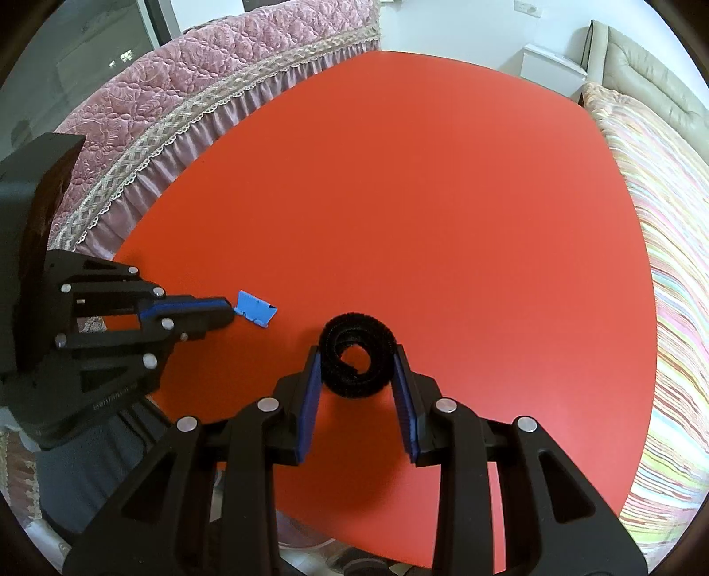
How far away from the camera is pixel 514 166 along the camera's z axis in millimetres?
213

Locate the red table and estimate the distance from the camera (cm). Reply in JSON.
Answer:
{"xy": [443, 177], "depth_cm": 21.0}

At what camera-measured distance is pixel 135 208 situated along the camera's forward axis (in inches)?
11.87

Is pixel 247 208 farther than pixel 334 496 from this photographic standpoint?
Yes

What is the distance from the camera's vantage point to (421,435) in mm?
67

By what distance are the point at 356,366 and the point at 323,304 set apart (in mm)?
46

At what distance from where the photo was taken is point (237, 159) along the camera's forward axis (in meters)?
0.257

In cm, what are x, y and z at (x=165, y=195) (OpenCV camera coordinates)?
(-21.9, -10.8, 24.9)

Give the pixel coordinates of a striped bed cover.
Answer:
(673, 265)

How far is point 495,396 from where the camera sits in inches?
4.97

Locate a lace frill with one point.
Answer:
[190, 108]

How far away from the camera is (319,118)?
0.283m

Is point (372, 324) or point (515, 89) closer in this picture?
point (372, 324)

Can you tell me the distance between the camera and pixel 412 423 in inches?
2.81

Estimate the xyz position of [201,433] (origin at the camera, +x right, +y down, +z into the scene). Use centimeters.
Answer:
(-4.4, 4.3, 6.2)

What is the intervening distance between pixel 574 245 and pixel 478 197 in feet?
0.302

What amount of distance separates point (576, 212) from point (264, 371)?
286 millimetres

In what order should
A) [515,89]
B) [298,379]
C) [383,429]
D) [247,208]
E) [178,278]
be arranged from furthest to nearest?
[515,89]
[247,208]
[178,278]
[383,429]
[298,379]

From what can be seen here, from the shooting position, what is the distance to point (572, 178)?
0.204 m

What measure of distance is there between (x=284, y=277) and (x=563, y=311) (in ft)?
0.624
